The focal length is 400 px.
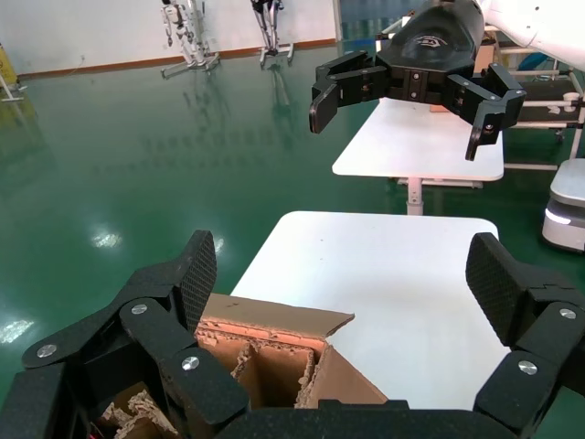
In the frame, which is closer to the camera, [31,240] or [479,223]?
[479,223]

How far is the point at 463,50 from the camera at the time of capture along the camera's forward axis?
321mm

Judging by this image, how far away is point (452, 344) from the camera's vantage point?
708 mm

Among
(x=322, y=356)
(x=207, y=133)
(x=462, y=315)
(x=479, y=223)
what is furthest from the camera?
(x=207, y=133)

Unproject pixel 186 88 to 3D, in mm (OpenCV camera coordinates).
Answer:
(-1403, -1761, 5459)

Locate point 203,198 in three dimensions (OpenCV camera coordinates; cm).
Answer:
(-61.7, -14.3, 284.2)

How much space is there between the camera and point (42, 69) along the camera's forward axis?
7.20m

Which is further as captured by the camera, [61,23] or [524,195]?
[61,23]

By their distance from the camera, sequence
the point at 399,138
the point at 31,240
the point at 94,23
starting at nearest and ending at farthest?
the point at 399,138 → the point at 31,240 → the point at 94,23

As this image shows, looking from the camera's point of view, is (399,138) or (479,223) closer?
(479,223)

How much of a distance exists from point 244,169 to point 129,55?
16.349 feet

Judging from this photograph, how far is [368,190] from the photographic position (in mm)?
2644

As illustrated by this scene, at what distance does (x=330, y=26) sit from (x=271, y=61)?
1.11 m

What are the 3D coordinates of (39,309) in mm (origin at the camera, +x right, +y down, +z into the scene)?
(-1275, 458, 2090)

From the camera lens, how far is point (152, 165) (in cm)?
343.9

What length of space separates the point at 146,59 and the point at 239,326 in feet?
24.29

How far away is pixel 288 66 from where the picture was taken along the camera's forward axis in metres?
5.93

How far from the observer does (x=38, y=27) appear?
22.311 ft

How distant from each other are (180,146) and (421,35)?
3617 millimetres

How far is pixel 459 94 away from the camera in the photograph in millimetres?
304

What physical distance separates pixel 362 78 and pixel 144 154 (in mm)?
3683

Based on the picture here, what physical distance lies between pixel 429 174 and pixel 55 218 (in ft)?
8.76

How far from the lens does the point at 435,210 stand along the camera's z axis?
2172mm
